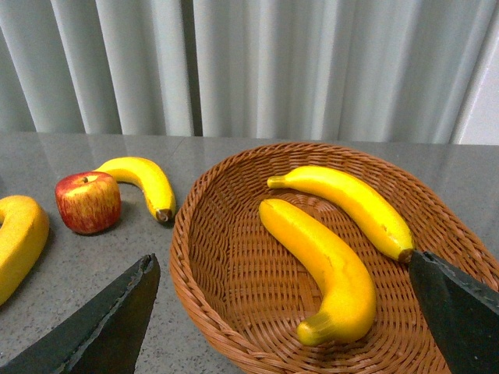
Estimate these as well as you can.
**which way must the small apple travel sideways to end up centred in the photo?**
right

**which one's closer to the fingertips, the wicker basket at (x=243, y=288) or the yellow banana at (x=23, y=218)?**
wicker basket

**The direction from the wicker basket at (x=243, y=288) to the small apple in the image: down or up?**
up

